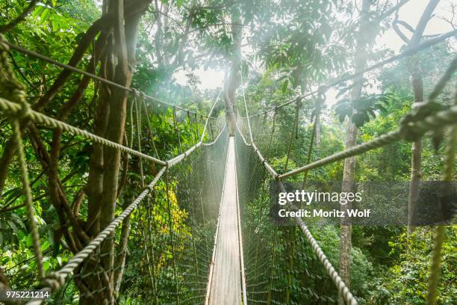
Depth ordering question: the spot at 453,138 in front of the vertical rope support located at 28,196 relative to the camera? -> Yes.
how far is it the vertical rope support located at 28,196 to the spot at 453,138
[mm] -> 1367
